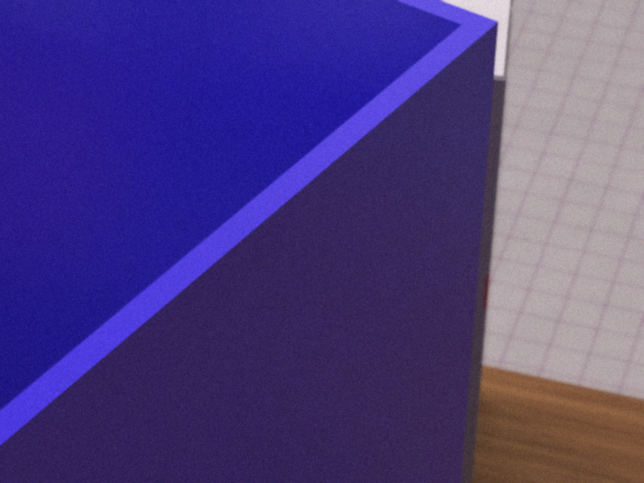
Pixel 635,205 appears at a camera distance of 220.2 cm.
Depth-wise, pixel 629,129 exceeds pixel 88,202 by 172.0 cm.
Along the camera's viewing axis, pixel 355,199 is 45.8 cm out.
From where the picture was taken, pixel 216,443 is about 44.5 cm away.
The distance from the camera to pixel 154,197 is 56.5 cm.
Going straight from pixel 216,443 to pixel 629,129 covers 188.7 cm.
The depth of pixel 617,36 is 243.1 cm.
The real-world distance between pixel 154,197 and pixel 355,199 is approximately 11.7 cm.
